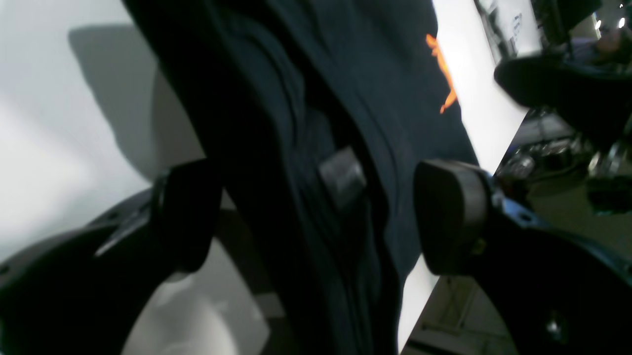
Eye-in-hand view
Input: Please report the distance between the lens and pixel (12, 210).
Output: around 0.084 m
